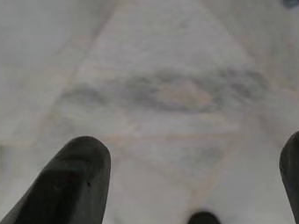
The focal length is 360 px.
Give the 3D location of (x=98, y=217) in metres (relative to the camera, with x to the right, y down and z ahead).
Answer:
(-0.013, 0.026, 0.087)

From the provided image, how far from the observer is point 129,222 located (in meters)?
0.637

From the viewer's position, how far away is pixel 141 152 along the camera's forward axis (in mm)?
653

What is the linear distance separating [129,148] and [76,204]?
59.2 cm

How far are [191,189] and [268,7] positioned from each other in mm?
369

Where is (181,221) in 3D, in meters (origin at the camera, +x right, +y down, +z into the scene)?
(0.058, 0.199, 0.629)

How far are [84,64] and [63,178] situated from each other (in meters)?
0.631

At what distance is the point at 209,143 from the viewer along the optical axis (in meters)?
0.643

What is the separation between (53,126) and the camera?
2.221 feet

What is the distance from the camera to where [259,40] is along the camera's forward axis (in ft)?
2.158

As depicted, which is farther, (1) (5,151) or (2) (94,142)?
(1) (5,151)

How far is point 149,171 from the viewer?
2.122ft

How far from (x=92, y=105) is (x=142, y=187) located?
0.584ft

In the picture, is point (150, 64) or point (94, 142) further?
point (150, 64)

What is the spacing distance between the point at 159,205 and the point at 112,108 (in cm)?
20.0

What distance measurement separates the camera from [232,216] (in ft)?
2.038

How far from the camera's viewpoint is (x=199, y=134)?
64.7 cm

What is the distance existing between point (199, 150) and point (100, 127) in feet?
0.618

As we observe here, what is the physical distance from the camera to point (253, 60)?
654 mm

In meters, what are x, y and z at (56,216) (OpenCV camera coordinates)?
(-0.016, 0.019, 0.063)
